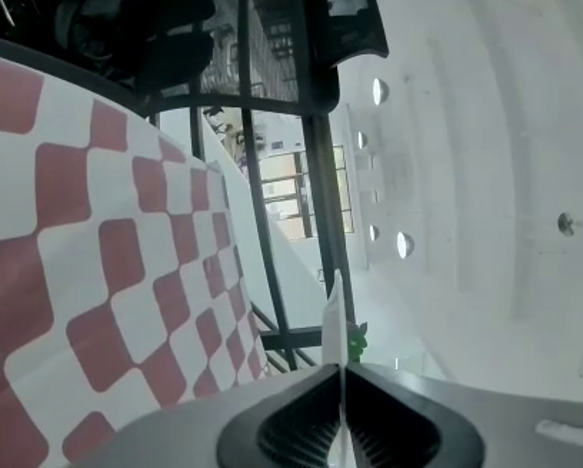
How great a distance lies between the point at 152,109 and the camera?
471 mm

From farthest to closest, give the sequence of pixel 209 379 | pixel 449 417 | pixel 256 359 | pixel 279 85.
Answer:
pixel 256 359
pixel 279 85
pixel 209 379
pixel 449 417

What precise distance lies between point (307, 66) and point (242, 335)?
70.0 centimetres

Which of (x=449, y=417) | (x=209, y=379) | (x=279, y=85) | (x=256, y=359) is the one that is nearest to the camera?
(x=449, y=417)

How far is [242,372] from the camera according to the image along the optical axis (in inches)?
19.42

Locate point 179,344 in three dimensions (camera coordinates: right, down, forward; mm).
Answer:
(-198, 180, 329)

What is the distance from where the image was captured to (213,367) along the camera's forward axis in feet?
1.296

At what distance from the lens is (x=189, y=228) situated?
42.6 centimetres

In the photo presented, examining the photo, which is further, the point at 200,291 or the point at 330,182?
the point at 330,182

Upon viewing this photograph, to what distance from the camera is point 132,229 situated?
290 millimetres

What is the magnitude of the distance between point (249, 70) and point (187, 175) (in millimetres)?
284

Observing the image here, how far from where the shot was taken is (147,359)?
0.258 metres

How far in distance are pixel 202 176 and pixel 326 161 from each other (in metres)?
0.342

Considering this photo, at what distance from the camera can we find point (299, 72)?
0.471 meters

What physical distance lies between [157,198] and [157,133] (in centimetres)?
12.7

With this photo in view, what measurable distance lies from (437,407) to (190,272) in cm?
43.5

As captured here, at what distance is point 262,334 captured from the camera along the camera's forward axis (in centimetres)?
74.5

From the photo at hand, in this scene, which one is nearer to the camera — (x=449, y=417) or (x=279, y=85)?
(x=449, y=417)

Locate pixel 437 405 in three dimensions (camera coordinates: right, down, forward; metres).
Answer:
(0.049, 0.060, 0.050)

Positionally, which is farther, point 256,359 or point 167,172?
point 256,359

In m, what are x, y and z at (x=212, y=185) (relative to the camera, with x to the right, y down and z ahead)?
(-0.196, -0.121, 0.534)

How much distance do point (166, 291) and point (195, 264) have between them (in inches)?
3.85

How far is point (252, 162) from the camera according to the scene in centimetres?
69.5
